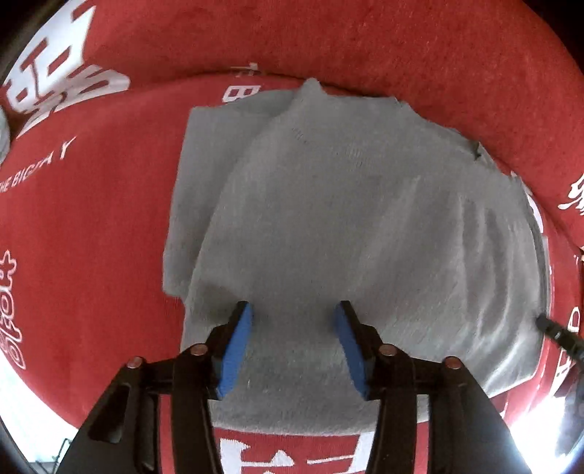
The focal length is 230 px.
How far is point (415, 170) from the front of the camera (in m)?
0.157

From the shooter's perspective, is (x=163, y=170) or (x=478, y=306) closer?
(x=478, y=306)

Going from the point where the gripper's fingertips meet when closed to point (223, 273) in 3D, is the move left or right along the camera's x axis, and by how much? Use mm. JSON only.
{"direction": "left", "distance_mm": 42}

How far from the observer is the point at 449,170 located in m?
0.164

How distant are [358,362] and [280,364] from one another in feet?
0.199

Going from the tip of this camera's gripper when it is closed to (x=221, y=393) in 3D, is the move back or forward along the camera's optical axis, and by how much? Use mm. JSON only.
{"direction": "back", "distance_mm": 66}

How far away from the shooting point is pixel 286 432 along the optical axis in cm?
10.9

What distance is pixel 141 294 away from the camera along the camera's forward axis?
169 millimetres

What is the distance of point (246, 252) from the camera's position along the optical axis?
0.135m

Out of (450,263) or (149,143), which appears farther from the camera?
(149,143)

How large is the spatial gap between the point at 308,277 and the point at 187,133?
0.509ft

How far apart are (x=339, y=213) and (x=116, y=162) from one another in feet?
0.826

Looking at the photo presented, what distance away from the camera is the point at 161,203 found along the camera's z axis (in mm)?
183

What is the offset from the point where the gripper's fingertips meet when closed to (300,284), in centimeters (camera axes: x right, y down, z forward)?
(0.4, -1.3, 0.4)

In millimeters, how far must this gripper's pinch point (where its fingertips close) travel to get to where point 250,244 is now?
46

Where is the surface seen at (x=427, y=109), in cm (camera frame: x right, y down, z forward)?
(15.8, -16.5, 19.4)

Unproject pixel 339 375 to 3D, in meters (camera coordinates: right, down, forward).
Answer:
(0.028, 0.079, 0.123)

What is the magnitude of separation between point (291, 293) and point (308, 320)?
0.063ft

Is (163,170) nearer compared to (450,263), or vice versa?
(450,263)

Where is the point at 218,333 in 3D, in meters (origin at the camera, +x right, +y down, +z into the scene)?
(-0.033, 0.038, 0.091)

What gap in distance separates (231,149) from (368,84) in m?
0.165

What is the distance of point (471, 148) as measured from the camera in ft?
0.632

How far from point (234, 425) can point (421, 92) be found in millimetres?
338

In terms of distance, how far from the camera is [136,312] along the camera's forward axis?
0.166 metres

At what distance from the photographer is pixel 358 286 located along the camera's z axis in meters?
0.135
